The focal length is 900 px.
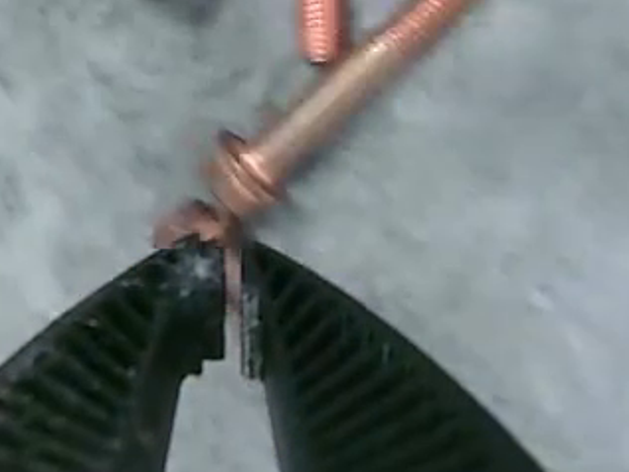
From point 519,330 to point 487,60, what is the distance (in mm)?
61

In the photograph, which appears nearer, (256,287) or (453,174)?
(256,287)

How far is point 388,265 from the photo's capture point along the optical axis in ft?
0.643

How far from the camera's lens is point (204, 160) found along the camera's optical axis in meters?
0.187

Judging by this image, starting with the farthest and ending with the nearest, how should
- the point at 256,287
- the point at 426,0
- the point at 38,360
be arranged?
the point at 426,0
the point at 256,287
the point at 38,360

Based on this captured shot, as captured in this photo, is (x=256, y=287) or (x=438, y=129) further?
(x=438, y=129)

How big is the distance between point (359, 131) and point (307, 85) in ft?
0.048

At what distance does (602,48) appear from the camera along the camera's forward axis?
0.176 m

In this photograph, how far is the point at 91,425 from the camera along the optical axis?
9.7 centimetres

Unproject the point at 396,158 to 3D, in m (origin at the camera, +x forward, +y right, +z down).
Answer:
(0.186, 0.017, -0.016)

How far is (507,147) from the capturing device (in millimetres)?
184

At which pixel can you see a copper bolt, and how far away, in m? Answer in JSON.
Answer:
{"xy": [353, 85], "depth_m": 0.174}

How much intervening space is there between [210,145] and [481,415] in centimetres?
10.1

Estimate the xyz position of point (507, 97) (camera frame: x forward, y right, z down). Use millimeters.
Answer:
(180, 39, -28)

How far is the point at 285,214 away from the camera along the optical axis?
0.192 metres

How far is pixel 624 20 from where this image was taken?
0.568 ft

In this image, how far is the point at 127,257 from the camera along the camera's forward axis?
199 millimetres

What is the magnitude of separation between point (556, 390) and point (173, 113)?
0.105m
